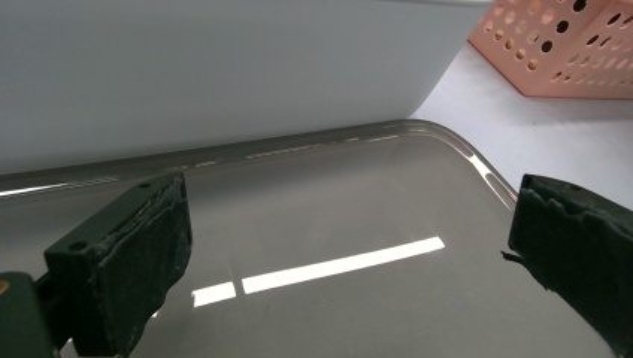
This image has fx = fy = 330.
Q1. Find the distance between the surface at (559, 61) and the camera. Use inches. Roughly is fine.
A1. 10 in

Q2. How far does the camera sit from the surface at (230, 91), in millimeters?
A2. 124 mm

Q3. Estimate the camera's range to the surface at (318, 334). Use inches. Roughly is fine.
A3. 4 in

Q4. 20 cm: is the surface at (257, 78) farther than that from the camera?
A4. No

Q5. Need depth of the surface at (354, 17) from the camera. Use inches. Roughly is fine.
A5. 5 in

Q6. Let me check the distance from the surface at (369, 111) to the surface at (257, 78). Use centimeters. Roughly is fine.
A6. 7 cm

